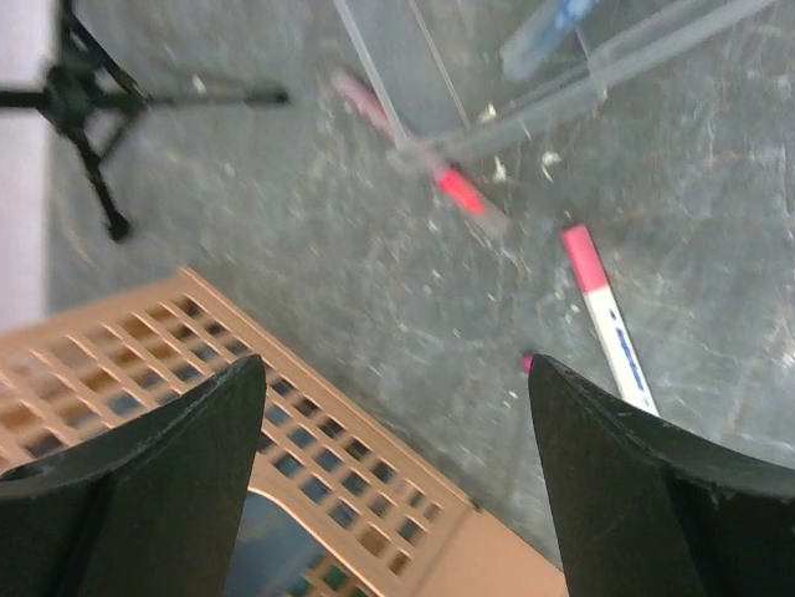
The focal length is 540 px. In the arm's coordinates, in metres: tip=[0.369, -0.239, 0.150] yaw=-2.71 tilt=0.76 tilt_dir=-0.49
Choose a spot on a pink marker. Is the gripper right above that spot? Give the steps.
Pink marker: pixel (601, 305)
Going straight down, the gripper lands at: (538, 264)
Error right in the image ≈ 0.033 m
Error up in the image ≈ -0.015 m
Image right, in the arm's axes = (cos(yaw), sin(yaw)) = (cos(-2.71), sin(-2.71)) = (-0.908, -0.418)
Image up, in the arm's axes = (-sin(yaw), cos(yaw)) = (0.418, -0.908)
Move = error right × image right + error up × image up = 0.033 × (-0.908, -0.418) + (-0.015) × (0.418, -0.908) = (-0.036, 0.000) m
Target = tip + move = (0.369, -0.239) + (-0.036, 0.000) = (0.333, -0.239) m
Distance to move = √((-0.036)² + 0.000²) = 0.036 m
Lined up (within 0.02 m)? 0.036 ≥ 0.02, so no
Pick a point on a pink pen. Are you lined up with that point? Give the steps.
Pink pen: pixel (466, 195)
Going straight down, the gripper lands at: (538, 264)
Error right in the image ≈ -0.035 m
Error up in the image ≈ 0.032 m
Image right, in the arm's axes = (cos(yaw), sin(yaw)) = (cos(-2.71), sin(-2.71)) = (-0.908, -0.418)
Image up, in the arm's axes = (-sin(yaw), cos(yaw)) = (0.418, -0.908)
Move = error right × image right + error up × image up = -0.035 × (-0.908, -0.418) + 0.032 × (0.418, -0.908) = (0.045, -0.014) m
Target = tip + move = (0.369, -0.239) + (0.045, -0.014) = (0.414, -0.253) m
Distance to move = √(0.045² + (-0.014)²) = 0.047 m
Lined up (within 0.02 m)? 0.047 ≥ 0.02, so no
